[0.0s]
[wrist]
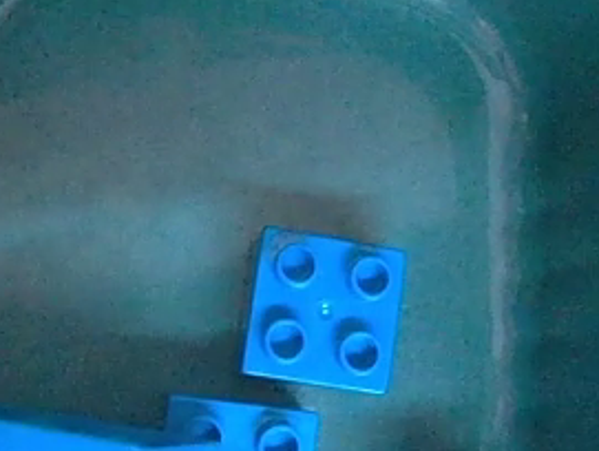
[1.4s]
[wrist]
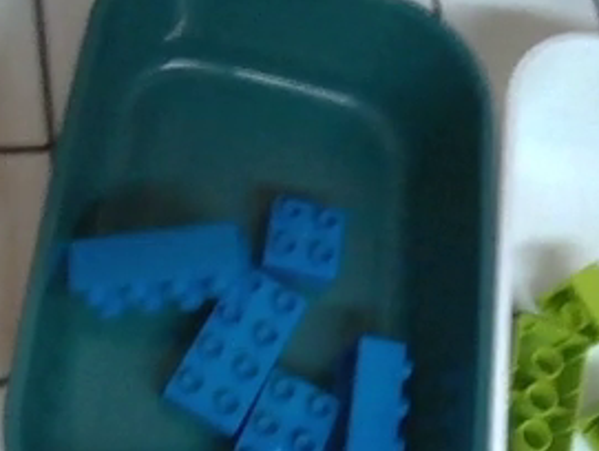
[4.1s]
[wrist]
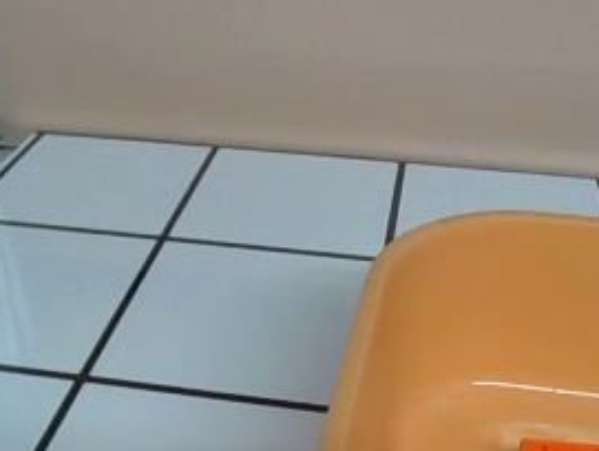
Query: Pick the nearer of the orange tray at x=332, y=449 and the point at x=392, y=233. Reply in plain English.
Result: The orange tray at x=332, y=449 is the nearer one.
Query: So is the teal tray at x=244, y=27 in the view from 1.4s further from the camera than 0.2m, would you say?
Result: yes
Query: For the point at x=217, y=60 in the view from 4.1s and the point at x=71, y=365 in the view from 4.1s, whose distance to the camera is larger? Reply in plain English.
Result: Probably the point at x=217, y=60 in the view from 4.1s.
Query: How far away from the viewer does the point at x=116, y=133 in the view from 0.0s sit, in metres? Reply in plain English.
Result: That's 0.21m.
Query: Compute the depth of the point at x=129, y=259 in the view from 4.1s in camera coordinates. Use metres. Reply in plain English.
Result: Approximately 0.38m.
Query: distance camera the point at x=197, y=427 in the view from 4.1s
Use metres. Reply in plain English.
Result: It's 0.28m away.
